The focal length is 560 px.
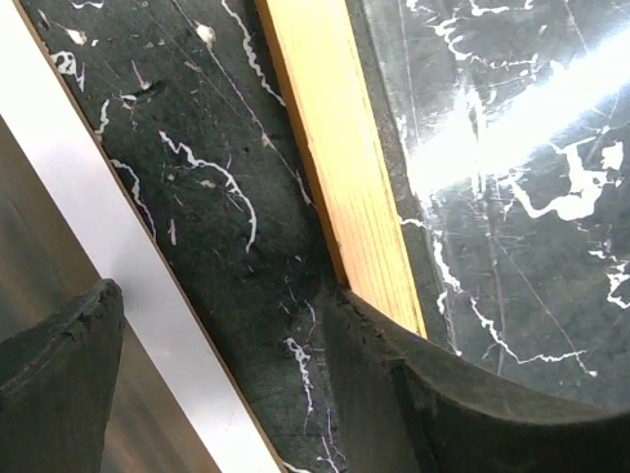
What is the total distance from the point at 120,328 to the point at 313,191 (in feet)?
0.203

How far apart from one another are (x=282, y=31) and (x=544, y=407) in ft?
0.313

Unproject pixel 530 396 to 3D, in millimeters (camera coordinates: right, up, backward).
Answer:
(29, -22, -81)

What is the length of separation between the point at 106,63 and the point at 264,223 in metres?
0.058

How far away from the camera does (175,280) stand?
0.492 ft

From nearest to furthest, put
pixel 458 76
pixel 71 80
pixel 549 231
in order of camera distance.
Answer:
pixel 71 80 → pixel 458 76 → pixel 549 231

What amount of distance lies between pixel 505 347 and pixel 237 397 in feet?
0.273

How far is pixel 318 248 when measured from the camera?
0.157m

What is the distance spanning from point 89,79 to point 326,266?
0.264 ft

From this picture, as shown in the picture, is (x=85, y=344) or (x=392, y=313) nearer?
(x=85, y=344)

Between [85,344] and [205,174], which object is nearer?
[85,344]

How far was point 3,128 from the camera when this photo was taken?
126mm

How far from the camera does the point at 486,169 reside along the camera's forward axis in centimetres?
15.9

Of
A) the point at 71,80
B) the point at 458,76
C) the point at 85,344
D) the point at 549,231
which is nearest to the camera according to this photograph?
the point at 85,344

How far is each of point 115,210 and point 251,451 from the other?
0.283 feet

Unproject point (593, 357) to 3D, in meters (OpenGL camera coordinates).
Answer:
(0.086, -0.038, -0.188)

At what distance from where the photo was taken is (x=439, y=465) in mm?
72

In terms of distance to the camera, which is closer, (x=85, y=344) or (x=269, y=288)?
(x=85, y=344)

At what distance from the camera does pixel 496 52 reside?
0.489ft

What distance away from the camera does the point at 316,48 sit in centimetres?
13.2

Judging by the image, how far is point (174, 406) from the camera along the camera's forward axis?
0.161m

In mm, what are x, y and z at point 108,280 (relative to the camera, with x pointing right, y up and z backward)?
(-55, -12, -142)

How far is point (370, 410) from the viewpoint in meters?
0.103
